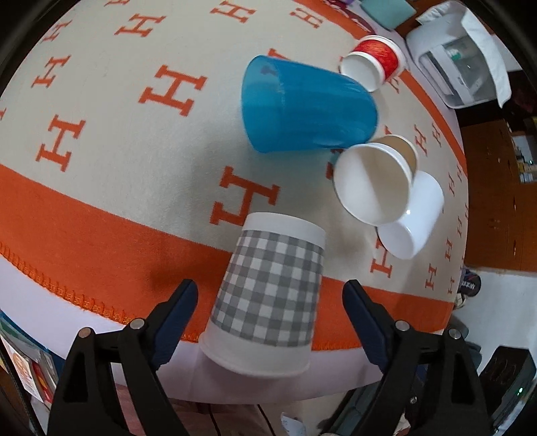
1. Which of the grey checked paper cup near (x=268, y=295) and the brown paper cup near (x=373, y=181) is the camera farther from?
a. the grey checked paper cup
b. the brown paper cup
b
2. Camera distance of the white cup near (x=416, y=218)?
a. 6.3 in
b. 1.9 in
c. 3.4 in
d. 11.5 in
a
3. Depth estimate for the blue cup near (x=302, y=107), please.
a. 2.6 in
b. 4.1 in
b
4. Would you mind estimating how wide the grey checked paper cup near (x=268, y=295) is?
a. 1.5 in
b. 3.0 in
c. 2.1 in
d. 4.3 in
c
